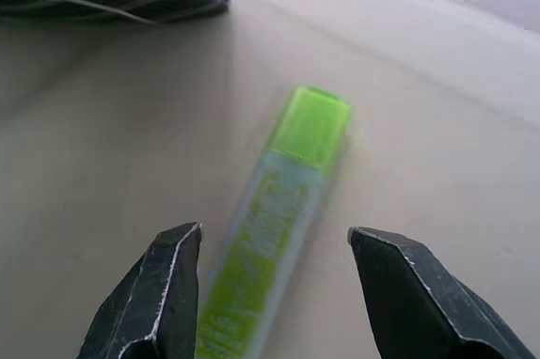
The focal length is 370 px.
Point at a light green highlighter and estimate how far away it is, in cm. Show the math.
Pixel: (270, 224)
Edges: (229, 227), (298, 254)
Size in pixels = √((298 − 229)² + (254 − 227)²) = 74 px
Physical size ≈ 2.6 cm
Depth = focal length × physical size ÷ size in pixels = 370 × 2.6 ÷ 74 = 13.0 cm
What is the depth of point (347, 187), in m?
0.143
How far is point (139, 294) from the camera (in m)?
0.065
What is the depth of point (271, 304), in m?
0.122
